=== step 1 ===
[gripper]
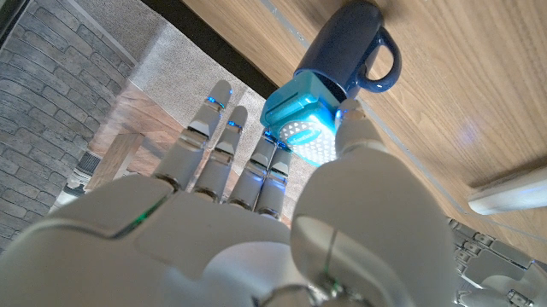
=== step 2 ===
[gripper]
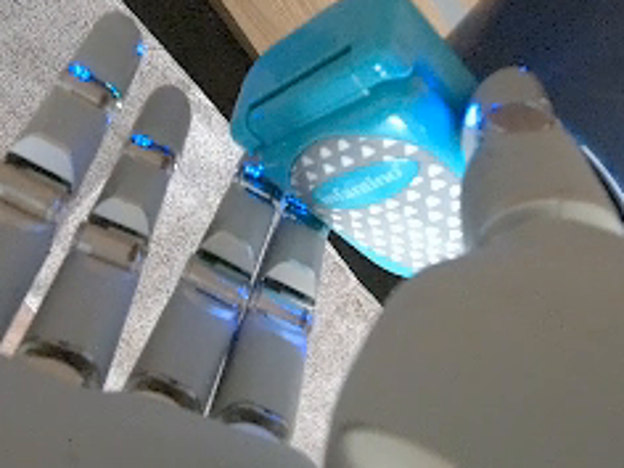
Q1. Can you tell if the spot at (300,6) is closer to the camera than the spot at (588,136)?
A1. no

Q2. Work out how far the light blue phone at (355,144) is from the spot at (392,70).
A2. Looks like 17 millimeters.

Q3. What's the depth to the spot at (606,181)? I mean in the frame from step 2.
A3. Roughly 144 millimeters from the viewpoint.

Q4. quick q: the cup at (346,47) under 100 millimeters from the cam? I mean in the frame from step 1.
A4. no

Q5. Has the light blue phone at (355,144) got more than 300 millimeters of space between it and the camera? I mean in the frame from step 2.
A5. no

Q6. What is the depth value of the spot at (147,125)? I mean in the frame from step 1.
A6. Roughly 467 millimeters.

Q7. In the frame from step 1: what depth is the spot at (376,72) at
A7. Maybe 307 millimeters.

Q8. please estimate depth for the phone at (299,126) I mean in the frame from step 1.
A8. 135 millimeters, roughly.

